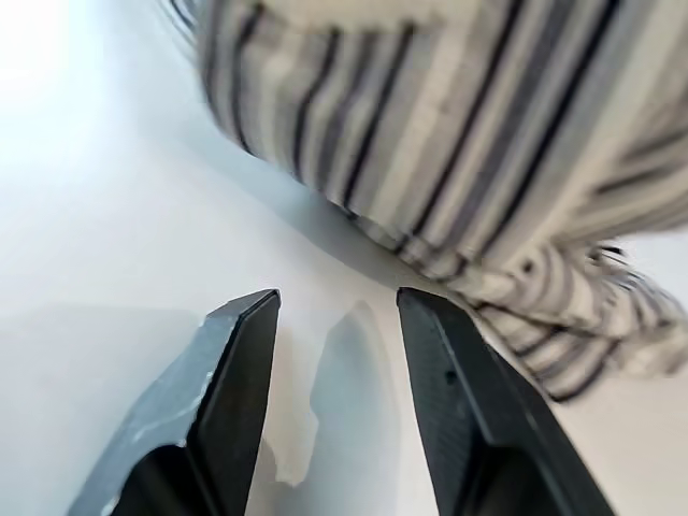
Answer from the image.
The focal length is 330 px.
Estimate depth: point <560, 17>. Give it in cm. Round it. It's roughly 7 cm from the lens.
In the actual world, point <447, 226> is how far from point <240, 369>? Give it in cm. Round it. Looks like 7 cm.
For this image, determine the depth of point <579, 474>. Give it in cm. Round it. The camera is 5 cm from point <579, 474>.
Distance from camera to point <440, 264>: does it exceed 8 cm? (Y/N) Y
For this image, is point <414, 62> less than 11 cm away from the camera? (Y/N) Y
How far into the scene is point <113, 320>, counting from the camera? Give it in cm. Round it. That's 9 cm.
